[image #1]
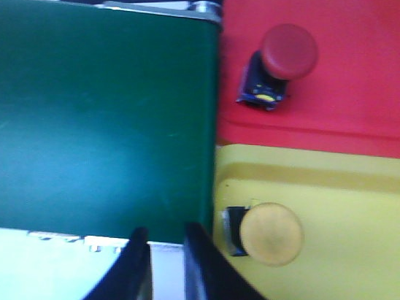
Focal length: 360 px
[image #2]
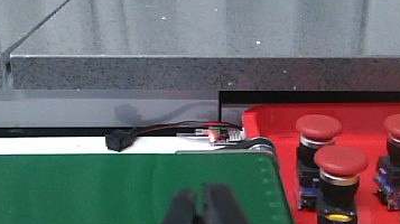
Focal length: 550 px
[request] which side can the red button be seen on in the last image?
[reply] Right
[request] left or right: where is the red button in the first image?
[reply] Right
